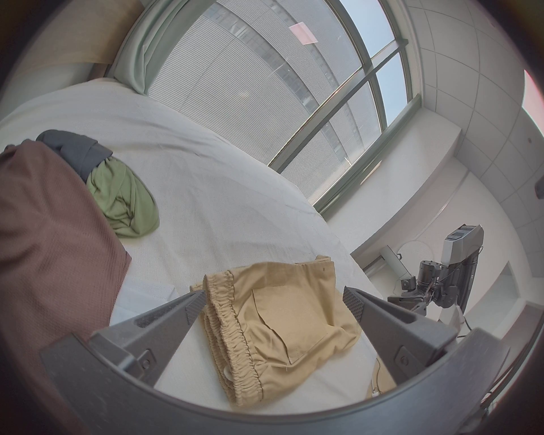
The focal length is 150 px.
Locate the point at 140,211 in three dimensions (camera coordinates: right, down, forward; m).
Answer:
(-0.181, -0.008, 0.161)

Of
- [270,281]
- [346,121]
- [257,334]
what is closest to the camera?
[257,334]

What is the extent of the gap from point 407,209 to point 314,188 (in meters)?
1.549

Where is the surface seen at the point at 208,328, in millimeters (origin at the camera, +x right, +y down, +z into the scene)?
(-70, 123, 131)

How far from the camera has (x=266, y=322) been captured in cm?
17.2

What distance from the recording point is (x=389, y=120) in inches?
64.36

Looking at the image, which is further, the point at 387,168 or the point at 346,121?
the point at 387,168

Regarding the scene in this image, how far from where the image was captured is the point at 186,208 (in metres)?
0.264

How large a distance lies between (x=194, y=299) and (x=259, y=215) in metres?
0.391

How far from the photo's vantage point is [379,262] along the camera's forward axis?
2.032 meters

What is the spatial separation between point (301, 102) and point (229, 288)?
156.9 centimetres

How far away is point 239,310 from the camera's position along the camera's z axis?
0.517 ft

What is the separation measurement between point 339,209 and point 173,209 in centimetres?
219.6

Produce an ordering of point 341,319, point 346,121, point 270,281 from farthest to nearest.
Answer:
point 346,121, point 341,319, point 270,281

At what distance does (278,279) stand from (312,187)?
6.197 ft

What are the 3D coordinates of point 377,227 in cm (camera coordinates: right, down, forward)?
(142.4, 13.0, 171.7)

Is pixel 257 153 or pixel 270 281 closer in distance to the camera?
pixel 270 281

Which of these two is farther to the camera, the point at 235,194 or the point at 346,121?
the point at 346,121

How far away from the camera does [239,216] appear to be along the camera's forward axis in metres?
0.381

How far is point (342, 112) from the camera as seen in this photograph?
1294mm

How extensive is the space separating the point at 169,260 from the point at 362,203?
224.9 centimetres

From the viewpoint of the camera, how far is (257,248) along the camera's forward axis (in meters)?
0.335

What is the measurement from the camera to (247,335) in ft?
0.448
